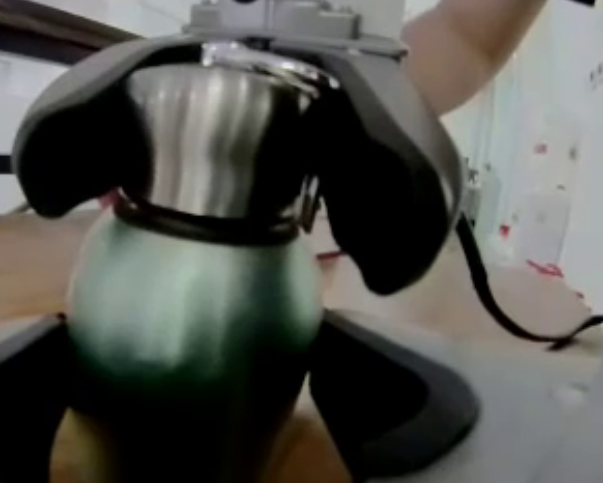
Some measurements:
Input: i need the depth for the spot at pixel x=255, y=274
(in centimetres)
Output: About 8.6 centimetres from the camera.
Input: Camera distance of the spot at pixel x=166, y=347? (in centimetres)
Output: The camera is 7.8 centimetres from the spot at pixel x=166, y=347.
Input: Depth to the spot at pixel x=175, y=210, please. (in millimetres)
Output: Roughly 77 millimetres from the viewpoint.
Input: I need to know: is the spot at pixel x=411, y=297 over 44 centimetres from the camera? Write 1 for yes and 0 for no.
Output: 0
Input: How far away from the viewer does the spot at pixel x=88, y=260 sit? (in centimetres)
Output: Looks like 8.0 centimetres.
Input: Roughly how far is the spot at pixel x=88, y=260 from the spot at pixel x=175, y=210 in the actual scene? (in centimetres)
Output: Approximately 3.4 centimetres.
